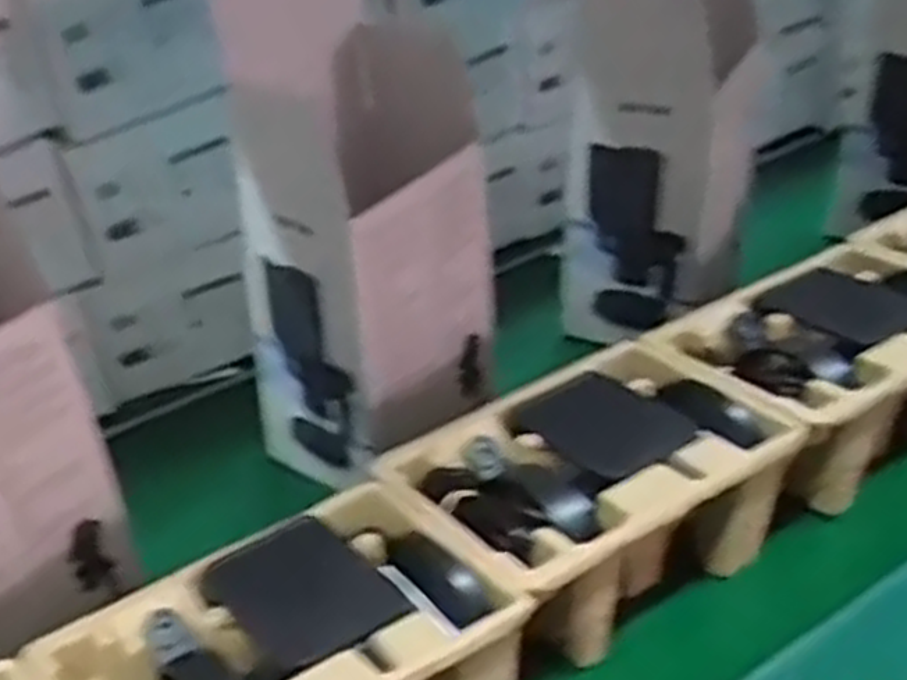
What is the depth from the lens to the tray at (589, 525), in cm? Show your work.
Edges: (375, 475), (806, 432)
Real size parallel to the image plane ≈ 27.1 cm
Size in the image = √((806 − 375)² + (475 − 432)²) = 433 px
Focal length ≈ 1080 px
Distance = focal length × real size ÷ size in the image = 1080 × 27.1 ÷ 433 = 67.6 cm
